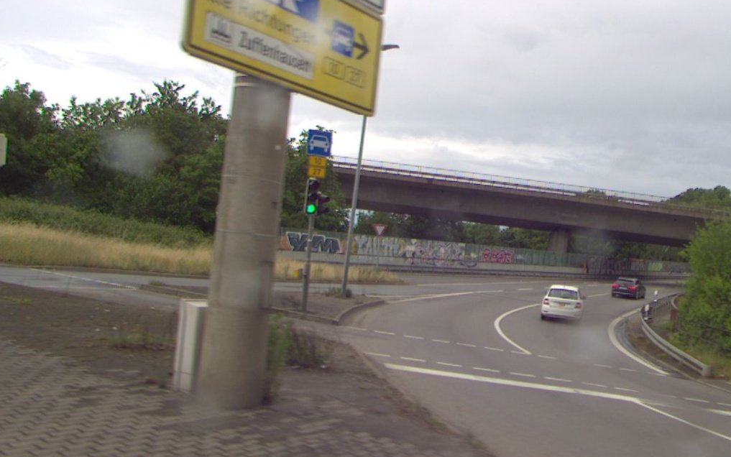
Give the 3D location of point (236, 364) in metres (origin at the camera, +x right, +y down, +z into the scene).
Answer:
(-1.14, 1.18, 6.52)

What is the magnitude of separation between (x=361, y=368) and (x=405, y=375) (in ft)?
3.44

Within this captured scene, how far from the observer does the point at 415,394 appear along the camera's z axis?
912 centimetres

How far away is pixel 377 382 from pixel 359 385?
53 centimetres

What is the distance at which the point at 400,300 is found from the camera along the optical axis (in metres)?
28.1

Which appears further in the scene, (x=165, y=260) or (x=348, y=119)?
(x=165, y=260)

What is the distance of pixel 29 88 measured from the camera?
166 ft

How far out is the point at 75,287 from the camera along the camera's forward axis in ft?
58.1

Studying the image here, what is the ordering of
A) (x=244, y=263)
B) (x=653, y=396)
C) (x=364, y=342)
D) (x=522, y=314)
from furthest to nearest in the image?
(x=522, y=314), (x=364, y=342), (x=653, y=396), (x=244, y=263)

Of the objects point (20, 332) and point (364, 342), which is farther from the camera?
point (364, 342)

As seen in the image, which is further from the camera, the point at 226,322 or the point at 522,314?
the point at 522,314

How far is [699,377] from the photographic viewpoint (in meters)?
17.1

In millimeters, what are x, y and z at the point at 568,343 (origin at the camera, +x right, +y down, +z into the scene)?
(6283, 3422, 21228)

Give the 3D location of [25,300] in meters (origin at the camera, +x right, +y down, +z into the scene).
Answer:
(-5.46, 1.17, 12.39)

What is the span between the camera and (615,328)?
28797 millimetres

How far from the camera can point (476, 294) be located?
37.3m

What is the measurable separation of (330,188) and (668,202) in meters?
39.8

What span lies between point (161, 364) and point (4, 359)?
58.2 inches

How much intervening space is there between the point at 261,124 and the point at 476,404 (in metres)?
10.7

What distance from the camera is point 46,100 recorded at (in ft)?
168

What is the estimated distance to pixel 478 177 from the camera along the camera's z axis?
78242mm

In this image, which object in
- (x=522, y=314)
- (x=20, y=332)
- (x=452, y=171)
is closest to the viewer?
(x=20, y=332)

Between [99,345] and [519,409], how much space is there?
521 centimetres
